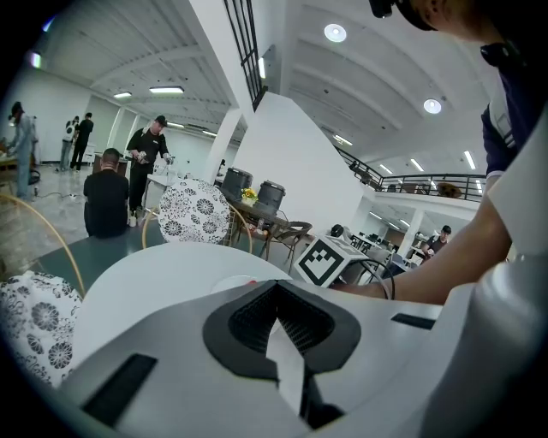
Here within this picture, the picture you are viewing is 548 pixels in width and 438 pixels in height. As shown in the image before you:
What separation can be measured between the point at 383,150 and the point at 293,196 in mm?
5390

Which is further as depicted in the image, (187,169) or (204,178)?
(187,169)

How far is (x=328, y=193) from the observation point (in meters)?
3.37

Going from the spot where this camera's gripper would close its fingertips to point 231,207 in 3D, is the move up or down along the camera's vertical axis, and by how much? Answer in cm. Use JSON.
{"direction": "up", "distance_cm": 12.3}

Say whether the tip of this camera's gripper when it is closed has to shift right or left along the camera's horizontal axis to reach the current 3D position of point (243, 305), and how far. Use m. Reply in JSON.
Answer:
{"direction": "left", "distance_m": 0.026}

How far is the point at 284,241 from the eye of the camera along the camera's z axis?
1571mm

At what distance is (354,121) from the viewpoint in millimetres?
4019

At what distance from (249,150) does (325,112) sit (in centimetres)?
400.9

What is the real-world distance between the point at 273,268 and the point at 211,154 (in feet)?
9.15

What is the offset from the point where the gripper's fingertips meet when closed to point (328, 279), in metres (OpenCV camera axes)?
(0.056, 0.019, 0.031)

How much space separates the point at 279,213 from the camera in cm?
166.3

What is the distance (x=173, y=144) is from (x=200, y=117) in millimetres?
1940

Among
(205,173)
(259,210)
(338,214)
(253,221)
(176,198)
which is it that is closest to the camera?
(176,198)

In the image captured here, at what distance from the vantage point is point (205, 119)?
3525mm

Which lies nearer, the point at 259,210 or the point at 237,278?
the point at 237,278

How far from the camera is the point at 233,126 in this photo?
2.31 m

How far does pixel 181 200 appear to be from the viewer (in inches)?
22.61

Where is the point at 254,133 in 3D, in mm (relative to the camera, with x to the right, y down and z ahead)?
(-536, -2246, 3004)

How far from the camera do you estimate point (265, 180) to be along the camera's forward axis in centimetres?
318.0

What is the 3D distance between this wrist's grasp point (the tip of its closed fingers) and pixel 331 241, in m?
0.09

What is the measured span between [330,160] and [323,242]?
144.95 inches

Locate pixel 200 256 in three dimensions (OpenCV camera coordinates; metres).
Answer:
(-0.205, 0.104, 0.321)

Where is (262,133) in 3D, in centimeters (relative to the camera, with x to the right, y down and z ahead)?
(-33.2, -222.9, 299.4)

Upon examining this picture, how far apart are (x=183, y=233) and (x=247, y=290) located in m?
0.69

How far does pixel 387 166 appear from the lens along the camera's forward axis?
205.10 inches

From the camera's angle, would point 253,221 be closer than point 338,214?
Yes

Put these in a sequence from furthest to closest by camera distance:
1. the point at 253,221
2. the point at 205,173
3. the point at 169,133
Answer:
the point at 169,133 → the point at 205,173 → the point at 253,221
